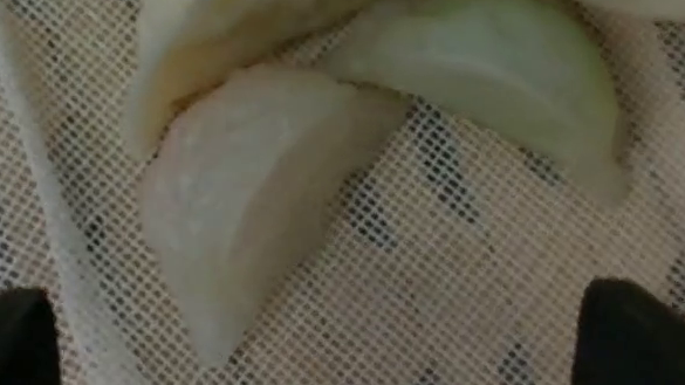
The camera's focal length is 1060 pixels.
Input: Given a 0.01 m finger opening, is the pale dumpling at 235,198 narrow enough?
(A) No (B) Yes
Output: A
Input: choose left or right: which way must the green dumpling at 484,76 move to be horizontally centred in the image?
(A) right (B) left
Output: B
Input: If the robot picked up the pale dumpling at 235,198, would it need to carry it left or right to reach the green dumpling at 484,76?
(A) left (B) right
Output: B
